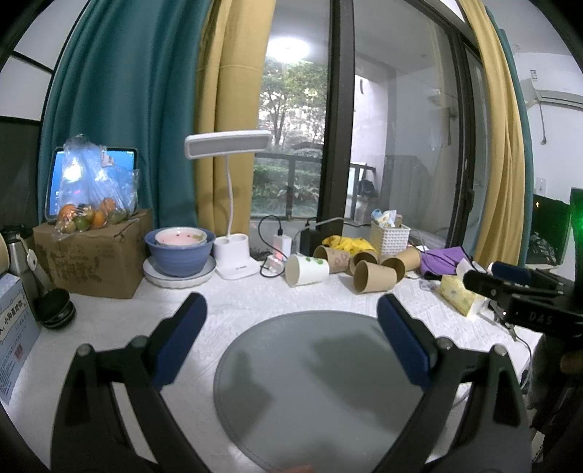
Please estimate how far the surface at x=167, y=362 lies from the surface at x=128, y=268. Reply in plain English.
The direct distance between the surface at x=167, y=362 and the surface at x=128, y=268 works out to 14.3 inches.
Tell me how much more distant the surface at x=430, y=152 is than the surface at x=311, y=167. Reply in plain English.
From the camera, the surface at x=430, y=152 is more distant than the surface at x=311, y=167 by 5.5 inches.
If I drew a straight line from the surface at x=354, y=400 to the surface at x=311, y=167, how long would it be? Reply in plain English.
The 3D distance between the surface at x=354, y=400 and the surface at x=311, y=167 comes to 25.2 inches.
